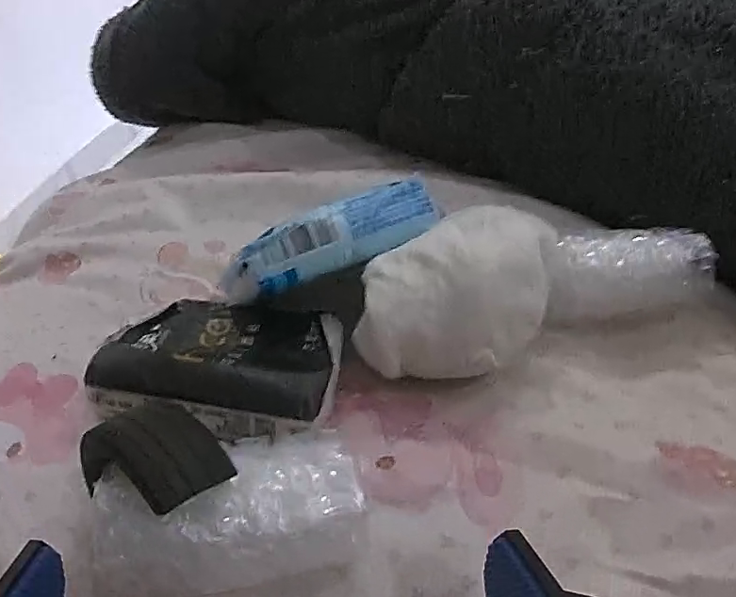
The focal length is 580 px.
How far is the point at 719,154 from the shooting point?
0.191 m

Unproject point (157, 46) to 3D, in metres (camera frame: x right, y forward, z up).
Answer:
(-0.137, 0.358, 0.180)

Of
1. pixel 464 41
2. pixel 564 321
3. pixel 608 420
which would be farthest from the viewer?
pixel 464 41

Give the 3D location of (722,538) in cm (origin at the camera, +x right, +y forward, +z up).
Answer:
(9.5, 12.1, -5.7)

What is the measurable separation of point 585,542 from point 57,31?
1811mm

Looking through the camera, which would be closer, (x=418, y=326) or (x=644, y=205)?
(x=418, y=326)

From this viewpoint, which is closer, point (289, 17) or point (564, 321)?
point (564, 321)

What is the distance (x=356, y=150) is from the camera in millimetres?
347

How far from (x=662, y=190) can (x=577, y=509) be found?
0.142 metres

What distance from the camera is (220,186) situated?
0.291 metres

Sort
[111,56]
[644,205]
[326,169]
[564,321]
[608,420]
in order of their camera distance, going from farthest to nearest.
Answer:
[111,56]
[326,169]
[644,205]
[564,321]
[608,420]

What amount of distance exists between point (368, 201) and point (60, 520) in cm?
13.8

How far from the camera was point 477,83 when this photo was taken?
267mm

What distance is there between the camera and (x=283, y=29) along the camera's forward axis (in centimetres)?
34.7

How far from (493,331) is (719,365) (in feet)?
0.299

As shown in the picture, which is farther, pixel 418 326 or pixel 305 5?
pixel 305 5

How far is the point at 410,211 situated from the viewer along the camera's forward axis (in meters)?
0.196

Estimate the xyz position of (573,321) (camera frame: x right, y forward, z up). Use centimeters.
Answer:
(7.2, 19.6, -0.6)

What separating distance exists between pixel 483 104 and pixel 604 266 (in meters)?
0.117

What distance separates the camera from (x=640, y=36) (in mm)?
209

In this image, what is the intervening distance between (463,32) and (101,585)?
27.7cm

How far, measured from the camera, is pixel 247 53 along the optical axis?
1.203 feet

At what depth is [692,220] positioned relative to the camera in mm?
206
